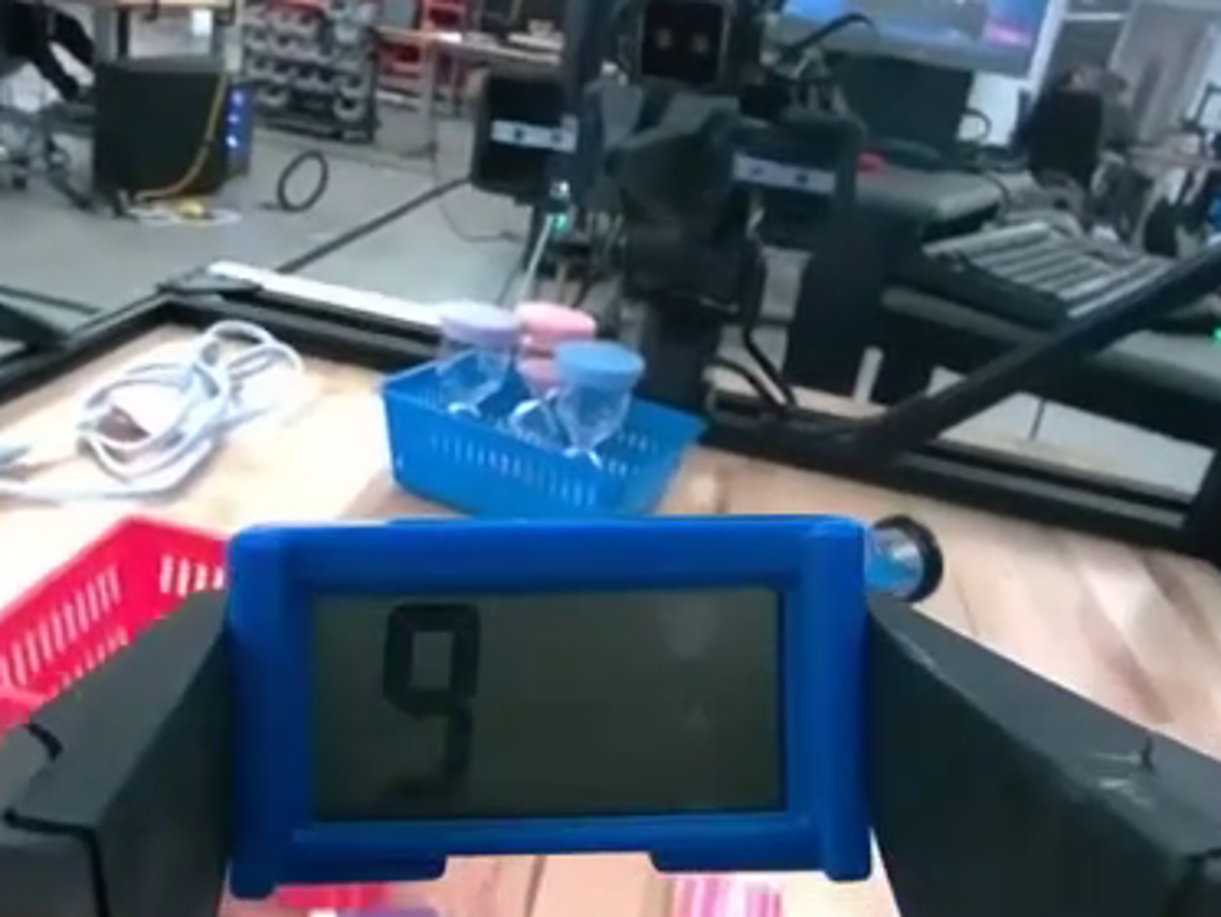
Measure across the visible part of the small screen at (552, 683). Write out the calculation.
Real size ≈ 2.9 cm
Endpoints: (550, 523), (555, 854)
Size in pixels = √((555 − 550)² + (854 − 523)²) = 331 px
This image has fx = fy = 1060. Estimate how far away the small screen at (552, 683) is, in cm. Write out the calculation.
Distance = focal length × real size ÷ size in pixels = 1060 × 2.9 ÷ 331 = 9.3 cm
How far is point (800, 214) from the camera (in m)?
0.503
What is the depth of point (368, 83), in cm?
489.7
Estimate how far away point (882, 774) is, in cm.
9.5
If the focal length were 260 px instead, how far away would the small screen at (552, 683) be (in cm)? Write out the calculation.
Distance = focal length × real size ÷ size in pixels = 260 × 2.9 ÷ 331 = 2.3 cm
